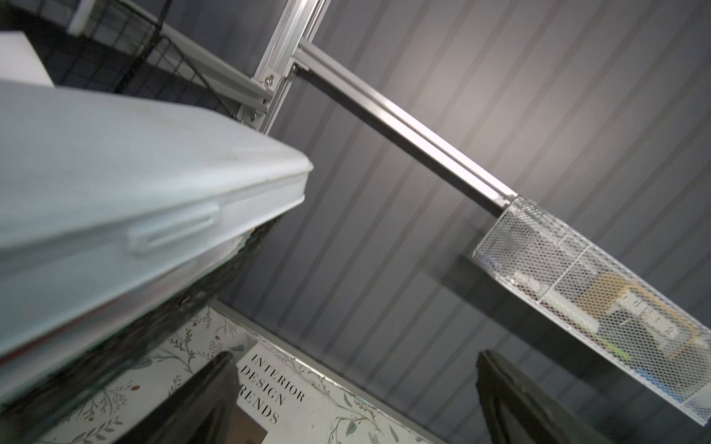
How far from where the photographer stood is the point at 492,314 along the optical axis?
479 millimetres

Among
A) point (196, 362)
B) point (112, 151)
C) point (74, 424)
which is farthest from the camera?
point (196, 362)

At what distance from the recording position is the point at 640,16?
1.205 feet

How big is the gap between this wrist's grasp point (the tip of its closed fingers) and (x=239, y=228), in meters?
0.072

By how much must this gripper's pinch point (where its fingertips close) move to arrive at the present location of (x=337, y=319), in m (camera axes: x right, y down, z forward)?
(-0.033, 0.138, 0.415)

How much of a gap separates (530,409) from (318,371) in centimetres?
49.6

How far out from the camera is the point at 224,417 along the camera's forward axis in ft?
0.282

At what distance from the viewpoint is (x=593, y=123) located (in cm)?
39.9

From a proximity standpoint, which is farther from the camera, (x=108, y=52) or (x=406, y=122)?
(x=406, y=122)

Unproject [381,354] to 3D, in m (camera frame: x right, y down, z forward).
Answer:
(0.056, 0.259, 0.519)

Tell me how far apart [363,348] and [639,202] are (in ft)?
1.794

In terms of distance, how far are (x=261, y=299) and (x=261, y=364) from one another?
148mm

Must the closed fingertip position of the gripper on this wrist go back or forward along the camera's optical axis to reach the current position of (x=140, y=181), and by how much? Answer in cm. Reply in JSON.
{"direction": "back", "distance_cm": 2.4}

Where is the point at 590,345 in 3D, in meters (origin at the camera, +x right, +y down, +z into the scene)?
(0.325, 0.159, 0.340)

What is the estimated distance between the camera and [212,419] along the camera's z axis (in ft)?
0.265

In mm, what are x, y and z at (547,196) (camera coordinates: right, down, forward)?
(331, -41, 426)

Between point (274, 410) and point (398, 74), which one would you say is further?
point (398, 74)

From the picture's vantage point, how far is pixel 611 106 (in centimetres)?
39.2

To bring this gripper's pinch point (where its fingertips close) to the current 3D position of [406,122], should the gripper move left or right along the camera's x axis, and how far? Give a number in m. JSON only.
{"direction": "right", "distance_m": 0.083}

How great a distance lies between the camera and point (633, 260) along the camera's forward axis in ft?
1.438

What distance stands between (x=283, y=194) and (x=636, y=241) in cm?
60.6

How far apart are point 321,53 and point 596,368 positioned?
2.431ft

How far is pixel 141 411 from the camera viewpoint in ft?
0.976

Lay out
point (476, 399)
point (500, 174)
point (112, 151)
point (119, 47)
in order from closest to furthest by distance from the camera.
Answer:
point (112, 151) < point (119, 47) < point (500, 174) < point (476, 399)

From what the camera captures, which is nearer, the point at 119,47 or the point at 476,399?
the point at 119,47

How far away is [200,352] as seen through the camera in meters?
0.392

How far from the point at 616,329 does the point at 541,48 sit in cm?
40.0
